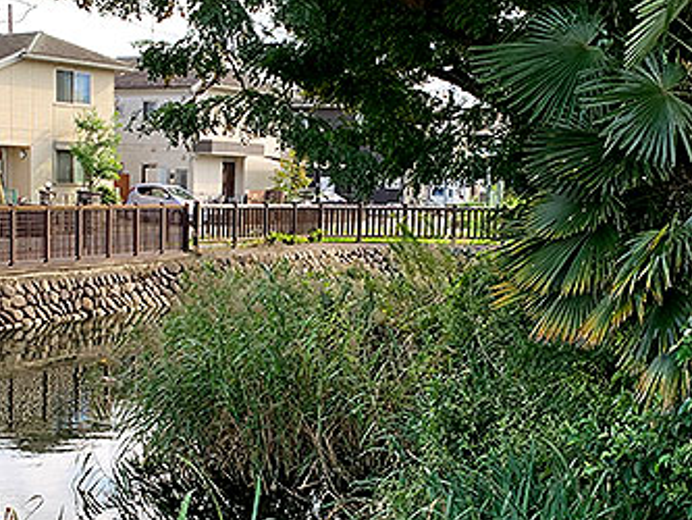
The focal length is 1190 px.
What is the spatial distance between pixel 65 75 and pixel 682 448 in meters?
38.1

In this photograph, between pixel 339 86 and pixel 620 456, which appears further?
pixel 339 86

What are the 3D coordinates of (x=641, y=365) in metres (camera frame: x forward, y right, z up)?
(5.70, 1.40, -0.50)

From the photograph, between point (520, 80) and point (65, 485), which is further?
point (65, 485)

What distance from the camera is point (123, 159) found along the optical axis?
4709 centimetres

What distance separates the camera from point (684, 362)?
5.03m

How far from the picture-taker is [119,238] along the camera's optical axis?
23039 mm

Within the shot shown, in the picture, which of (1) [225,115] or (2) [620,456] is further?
(1) [225,115]

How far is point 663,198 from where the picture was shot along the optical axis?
20.4ft

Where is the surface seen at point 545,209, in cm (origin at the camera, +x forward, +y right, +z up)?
(636, 105, 27)

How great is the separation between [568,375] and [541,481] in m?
0.98

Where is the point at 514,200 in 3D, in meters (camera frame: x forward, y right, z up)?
(9.31, 1.30, 0.45)

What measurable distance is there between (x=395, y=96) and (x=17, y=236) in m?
12.5

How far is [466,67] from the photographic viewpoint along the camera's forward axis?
383 inches

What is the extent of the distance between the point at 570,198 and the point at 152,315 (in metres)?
7.52

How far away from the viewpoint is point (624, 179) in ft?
19.6

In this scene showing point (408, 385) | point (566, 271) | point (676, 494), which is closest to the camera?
point (676, 494)

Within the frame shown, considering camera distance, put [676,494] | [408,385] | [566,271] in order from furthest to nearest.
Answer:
[408,385], [566,271], [676,494]

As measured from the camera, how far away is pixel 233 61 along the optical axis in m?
9.95

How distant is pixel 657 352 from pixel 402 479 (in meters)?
1.98

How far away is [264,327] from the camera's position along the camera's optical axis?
386 inches

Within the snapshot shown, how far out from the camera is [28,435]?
40.2ft

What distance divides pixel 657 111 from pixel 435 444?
2435 mm
